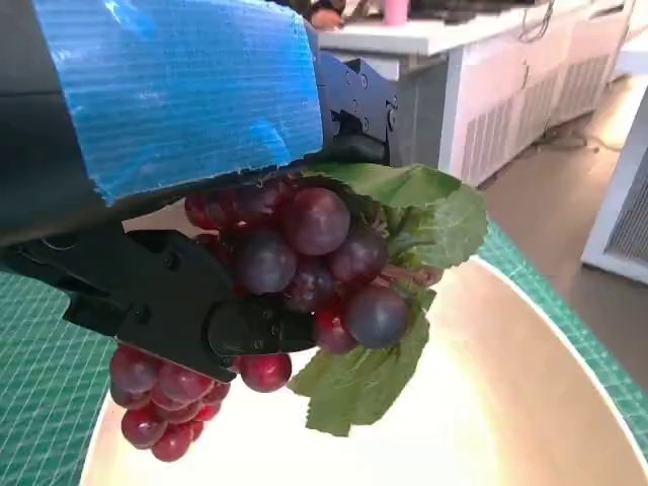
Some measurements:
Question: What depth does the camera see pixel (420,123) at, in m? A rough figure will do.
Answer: 1.42 m.

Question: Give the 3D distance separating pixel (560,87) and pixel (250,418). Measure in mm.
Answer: 2144 mm.

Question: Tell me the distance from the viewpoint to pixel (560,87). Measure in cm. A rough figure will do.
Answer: 184 cm.

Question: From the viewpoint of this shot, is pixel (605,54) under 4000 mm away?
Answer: Yes.

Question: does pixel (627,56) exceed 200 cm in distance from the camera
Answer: No.

